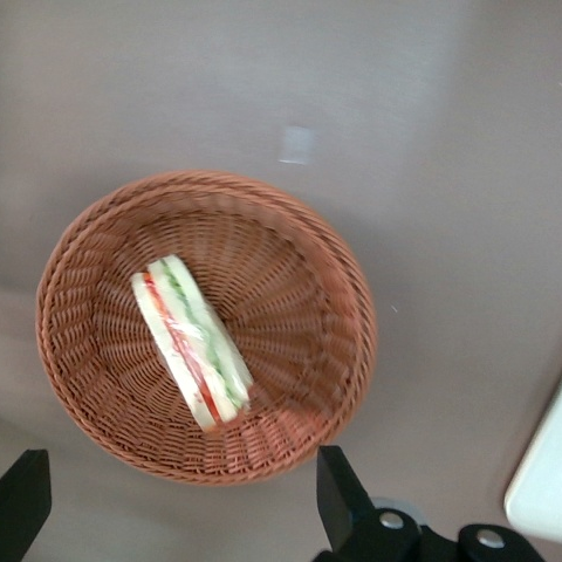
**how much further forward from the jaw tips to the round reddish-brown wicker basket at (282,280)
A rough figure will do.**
Close to 26 cm.

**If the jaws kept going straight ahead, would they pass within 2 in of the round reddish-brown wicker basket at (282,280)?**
no

